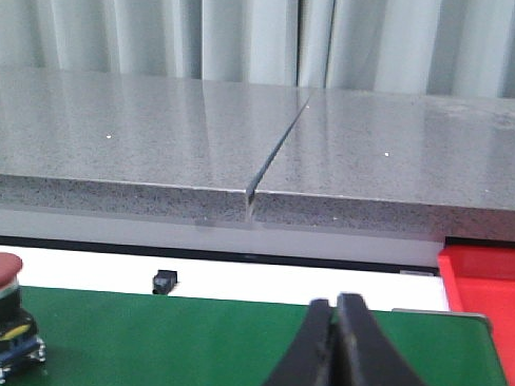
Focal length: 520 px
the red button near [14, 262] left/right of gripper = left
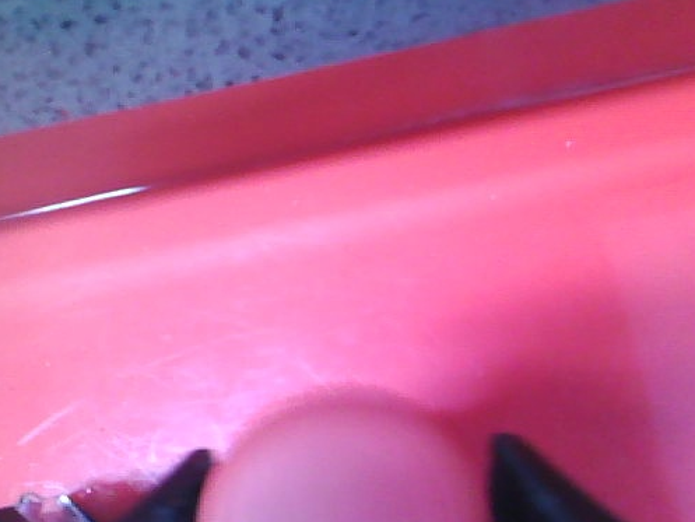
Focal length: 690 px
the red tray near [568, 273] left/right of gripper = right
